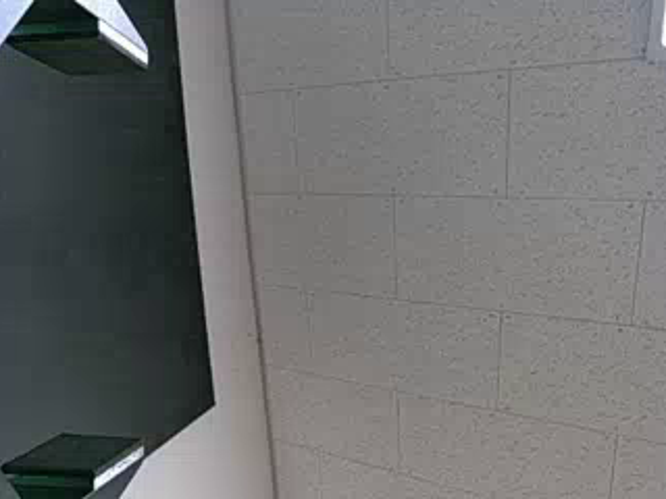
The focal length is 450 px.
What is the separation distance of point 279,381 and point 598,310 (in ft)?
3.351

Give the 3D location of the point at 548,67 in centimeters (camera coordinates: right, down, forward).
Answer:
(47.8, -40.5, 95.7)

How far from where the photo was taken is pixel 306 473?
159.8 cm

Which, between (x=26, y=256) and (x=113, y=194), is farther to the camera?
(x=113, y=194)

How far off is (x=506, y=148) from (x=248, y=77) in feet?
2.510

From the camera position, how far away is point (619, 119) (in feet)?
3.000

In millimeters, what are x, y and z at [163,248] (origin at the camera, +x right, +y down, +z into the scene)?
(-411, -2, 1133)

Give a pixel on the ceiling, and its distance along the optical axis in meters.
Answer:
[556, 258], 1.039 meters

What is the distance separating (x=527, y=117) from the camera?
1000 millimetres

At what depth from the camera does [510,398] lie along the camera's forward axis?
1173 mm

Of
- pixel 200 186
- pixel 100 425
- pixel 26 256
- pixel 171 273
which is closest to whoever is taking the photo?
pixel 26 256

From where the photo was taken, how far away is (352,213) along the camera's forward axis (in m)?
1.273

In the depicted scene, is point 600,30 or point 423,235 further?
point 423,235

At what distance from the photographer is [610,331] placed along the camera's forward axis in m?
1.016

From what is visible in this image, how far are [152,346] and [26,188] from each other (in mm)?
461

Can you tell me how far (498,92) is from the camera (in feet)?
3.341

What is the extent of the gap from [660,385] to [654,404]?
0.052m

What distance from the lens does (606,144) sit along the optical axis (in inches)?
36.84
